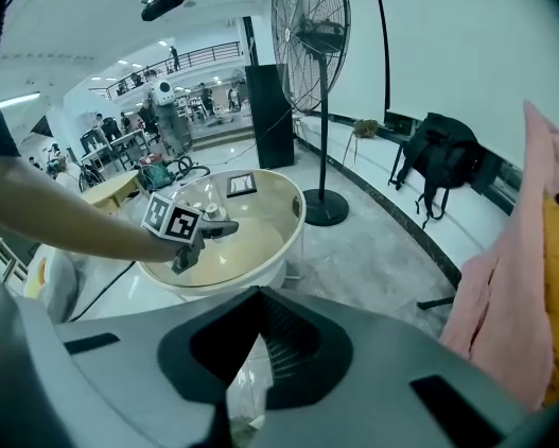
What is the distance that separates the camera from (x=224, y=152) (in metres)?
2.492

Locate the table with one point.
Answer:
(279, 233)

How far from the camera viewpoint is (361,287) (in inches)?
30.39

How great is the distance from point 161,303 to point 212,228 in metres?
0.790

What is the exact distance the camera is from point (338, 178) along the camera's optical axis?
152.6 cm

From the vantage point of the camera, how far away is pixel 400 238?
95.7 cm

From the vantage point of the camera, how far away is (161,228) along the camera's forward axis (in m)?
0.222

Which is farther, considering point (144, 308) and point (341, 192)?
point (341, 192)

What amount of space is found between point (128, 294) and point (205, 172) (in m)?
1.662

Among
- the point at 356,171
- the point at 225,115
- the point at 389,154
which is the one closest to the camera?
the point at 389,154

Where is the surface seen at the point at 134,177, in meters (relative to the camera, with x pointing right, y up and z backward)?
(-1.157, 0.349, -0.944)

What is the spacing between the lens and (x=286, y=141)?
1613 mm

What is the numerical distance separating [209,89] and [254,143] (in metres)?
3.095

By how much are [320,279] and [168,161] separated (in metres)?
2.150

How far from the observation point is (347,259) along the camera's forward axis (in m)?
0.896

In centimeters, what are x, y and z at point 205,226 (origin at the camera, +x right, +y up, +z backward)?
(-15.6, -0.7, -31.6)

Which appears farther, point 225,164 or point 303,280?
point 225,164

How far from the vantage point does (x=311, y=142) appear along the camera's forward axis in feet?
6.720
